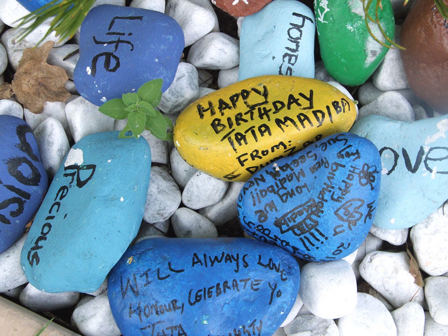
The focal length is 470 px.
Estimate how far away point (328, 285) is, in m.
0.49
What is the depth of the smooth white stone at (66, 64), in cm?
57.0
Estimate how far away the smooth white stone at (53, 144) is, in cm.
53.7
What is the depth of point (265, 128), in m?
0.51
